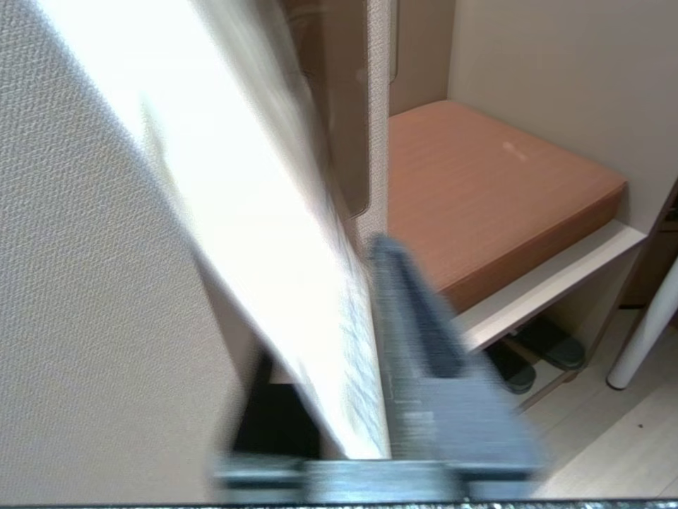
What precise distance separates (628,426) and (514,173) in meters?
0.614

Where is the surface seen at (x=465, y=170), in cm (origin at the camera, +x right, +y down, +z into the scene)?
(21.9, -14.8, 82.5)

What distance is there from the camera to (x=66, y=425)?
0.614 feet

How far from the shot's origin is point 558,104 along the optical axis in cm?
85.4

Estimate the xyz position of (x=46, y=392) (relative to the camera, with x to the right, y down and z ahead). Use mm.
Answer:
(-117, 55, 173)

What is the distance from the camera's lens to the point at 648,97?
731mm

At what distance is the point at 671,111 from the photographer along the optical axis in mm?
715

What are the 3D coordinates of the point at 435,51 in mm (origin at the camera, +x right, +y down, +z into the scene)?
(199, -423, 981)

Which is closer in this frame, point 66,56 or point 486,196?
point 66,56

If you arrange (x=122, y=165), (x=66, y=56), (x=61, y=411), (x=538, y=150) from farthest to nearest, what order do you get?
(x=538, y=150)
(x=61, y=411)
(x=122, y=165)
(x=66, y=56)

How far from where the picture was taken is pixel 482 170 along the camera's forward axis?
2.699 ft

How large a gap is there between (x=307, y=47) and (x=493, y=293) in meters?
0.633

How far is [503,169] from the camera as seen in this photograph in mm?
820

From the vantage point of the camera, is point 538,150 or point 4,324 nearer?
point 4,324

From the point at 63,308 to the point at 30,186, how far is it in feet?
0.160

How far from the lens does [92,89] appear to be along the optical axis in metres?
0.130

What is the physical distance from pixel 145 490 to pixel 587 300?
960 millimetres

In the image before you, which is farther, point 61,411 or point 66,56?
point 61,411

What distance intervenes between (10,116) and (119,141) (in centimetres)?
3.0

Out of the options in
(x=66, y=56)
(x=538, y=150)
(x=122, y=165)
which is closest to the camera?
(x=66, y=56)

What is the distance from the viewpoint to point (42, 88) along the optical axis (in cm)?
12.2

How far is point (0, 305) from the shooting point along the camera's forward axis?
0.474 feet

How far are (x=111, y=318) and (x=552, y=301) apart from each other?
27.46 inches
